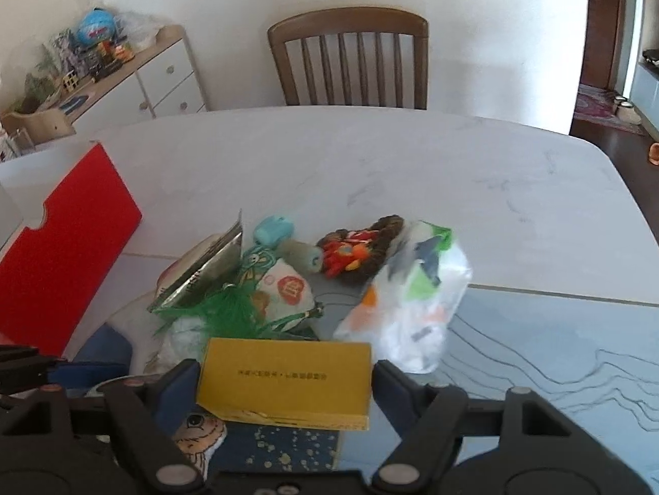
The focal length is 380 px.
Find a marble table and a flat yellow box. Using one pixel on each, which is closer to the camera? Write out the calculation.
Marble table: at (399, 161), depth ≈ 39.3 cm
Flat yellow box: at (287, 381), depth ≈ 13.1 cm
Depths: 13.1 < 39.3
Answer: flat yellow box
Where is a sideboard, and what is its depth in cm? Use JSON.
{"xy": [146, 80], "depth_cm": 92.8}
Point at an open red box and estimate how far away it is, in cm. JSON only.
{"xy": [54, 262], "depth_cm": 29.8}
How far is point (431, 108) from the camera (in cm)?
108.9
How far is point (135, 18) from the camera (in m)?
0.967
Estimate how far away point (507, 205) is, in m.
0.324
